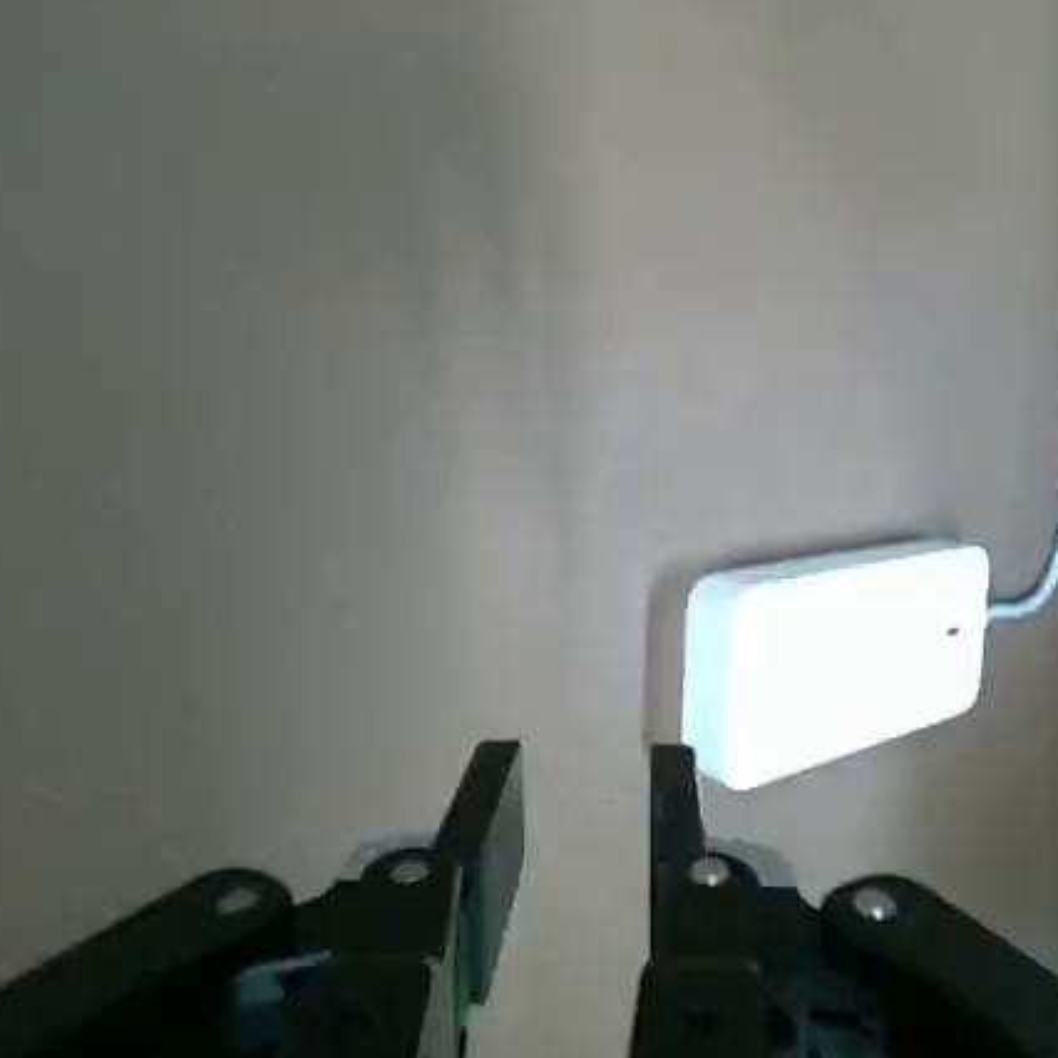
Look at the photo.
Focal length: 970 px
**Question:** Determine the physical width of the phone charger.
[1] 0.18 m
[2] 0.09 m
**Answer:** 2

**Question:** Camera-to-phone charger range?
[1] 0.42 m
[2] 0.19 m
[3] 0.04 m
[4] 0.09 m
**Answer:** 1

